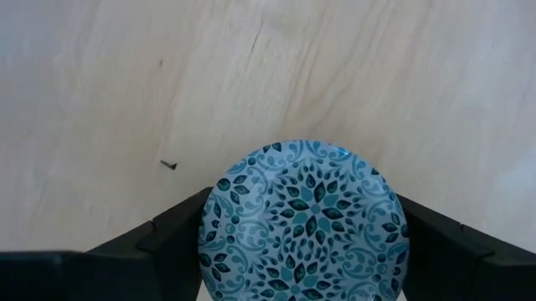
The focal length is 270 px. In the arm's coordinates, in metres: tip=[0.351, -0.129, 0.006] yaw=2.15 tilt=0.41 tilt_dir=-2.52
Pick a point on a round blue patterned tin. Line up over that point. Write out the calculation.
Round blue patterned tin: at (304, 241)
Where the gripper would land: (295, 200)
Error right in the picture ≈ 0.000 m
Error up in the picture ≈ -0.009 m
Picture right, in the arm's axes = (cos(yaw), sin(yaw)) = (cos(2.15), sin(2.15)) = (-0.547, 0.837)
Picture up, in the arm's axes = (-sin(yaw), cos(yaw)) = (-0.837, -0.547)
Move = error right × picture right + error up × picture up = 0.000 × (-0.547, 0.837) + (-0.009) × (-0.837, -0.547) = (0.008, 0.005) m
Target = tip + move = (0.351, -0.129) + (0.008, 0.005) = (0.359, -0.124) m
Length of the move = √(0.008² + 0.005²) = 0.009 m
Lined up to begin with (within 0.02 m)? 0.009 < 0.02, so yes
